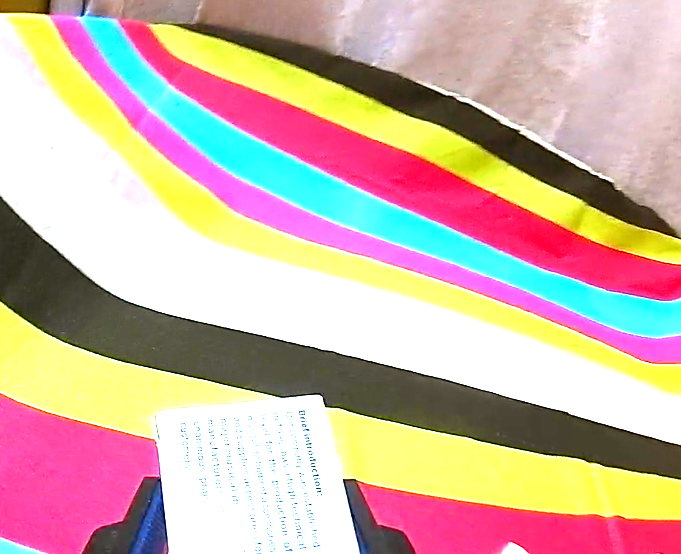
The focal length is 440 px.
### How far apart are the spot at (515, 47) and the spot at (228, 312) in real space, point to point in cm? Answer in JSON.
{"value_cm": 43.7}

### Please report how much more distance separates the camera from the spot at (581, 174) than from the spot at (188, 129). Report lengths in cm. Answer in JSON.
{"value_cm": 13.9}

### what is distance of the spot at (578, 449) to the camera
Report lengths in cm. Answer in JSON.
{"value_cm": 26.2}

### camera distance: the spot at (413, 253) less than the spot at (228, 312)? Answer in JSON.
{"value": false}

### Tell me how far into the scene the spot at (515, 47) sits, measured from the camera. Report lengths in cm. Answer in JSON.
{"value_cm": 43.1}

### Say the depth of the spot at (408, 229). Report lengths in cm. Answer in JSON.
{"value_cm": 43.6}

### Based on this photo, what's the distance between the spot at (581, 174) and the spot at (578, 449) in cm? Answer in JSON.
{"value_cm": 36.8}

